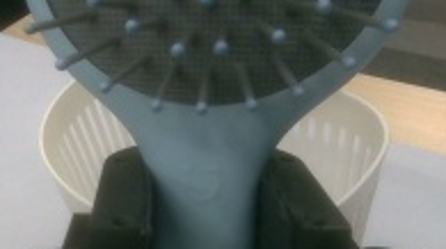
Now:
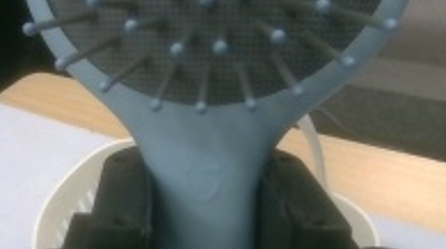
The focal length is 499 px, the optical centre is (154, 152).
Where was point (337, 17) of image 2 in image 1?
on the gripper
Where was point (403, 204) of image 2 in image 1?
[412, 132]
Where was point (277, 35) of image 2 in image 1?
moved
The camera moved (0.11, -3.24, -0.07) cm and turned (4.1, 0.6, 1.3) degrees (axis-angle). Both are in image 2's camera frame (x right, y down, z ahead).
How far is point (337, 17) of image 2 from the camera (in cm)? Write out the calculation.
Same point in image 1: it moves with the camera, so can't triangulate
Depth by eye ≈ 8.0 cm
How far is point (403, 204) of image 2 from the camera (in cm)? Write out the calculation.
Same point in image 1: (412, 132)
Lens distortion: small
With the camera's turn undone = (412, 132) rotated by (-4.1, -0.6, -1.3) degrees = (405, 162)
Parallax in y = 162 − 204 = -42 px
Pixels from centre = 162 − 152 = 10 px
Depth = (focal length × move down − pixels from centre × move ahead) / parallax = (499 × (-3.24) − 10 × (-0.07)) / (-42) = (-1616.76 − (-0.7)) / (-42) = -1616.06 / (-42) = 38.5 cm
